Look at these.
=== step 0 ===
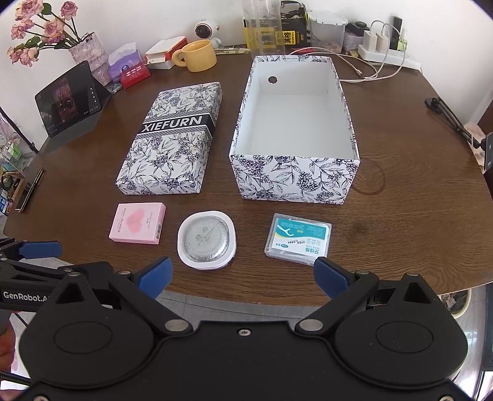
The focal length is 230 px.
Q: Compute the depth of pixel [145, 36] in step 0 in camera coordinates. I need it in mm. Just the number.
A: 649
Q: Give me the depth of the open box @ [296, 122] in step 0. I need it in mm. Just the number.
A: 417
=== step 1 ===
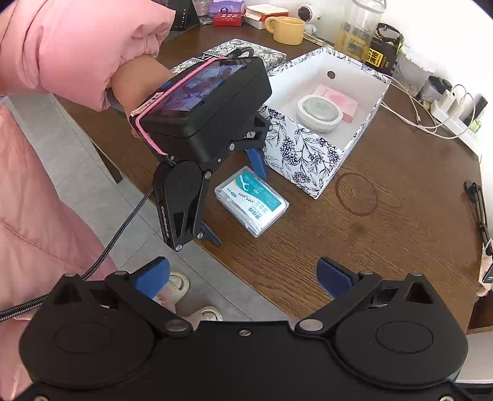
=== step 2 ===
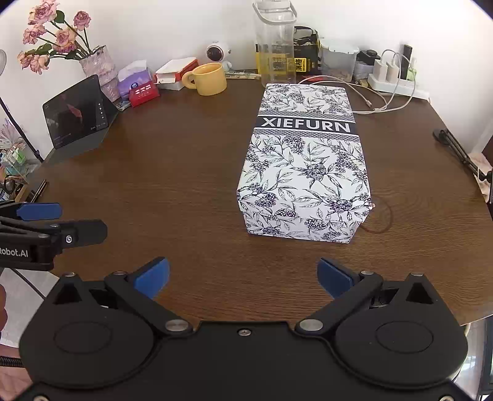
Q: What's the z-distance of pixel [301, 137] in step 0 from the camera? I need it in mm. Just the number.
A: 396
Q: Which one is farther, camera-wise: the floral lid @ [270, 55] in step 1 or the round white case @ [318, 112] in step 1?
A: floral lid
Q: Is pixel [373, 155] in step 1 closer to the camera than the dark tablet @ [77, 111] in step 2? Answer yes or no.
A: Yes.
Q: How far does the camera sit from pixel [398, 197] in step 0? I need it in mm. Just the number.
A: 313
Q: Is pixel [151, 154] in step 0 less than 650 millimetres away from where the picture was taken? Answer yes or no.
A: Yes.
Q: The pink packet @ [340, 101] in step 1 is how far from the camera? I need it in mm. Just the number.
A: 402
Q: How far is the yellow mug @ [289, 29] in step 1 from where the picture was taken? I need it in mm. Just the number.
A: 528
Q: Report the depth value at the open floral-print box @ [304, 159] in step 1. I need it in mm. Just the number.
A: 272
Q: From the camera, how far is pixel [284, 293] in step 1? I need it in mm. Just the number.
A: 256
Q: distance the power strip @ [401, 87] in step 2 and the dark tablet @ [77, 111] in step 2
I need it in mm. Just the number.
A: 1052
